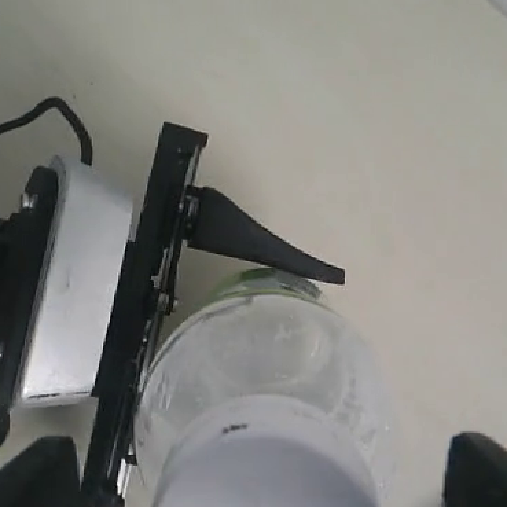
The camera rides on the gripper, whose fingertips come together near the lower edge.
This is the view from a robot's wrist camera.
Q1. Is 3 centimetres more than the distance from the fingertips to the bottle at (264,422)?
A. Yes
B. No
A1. A

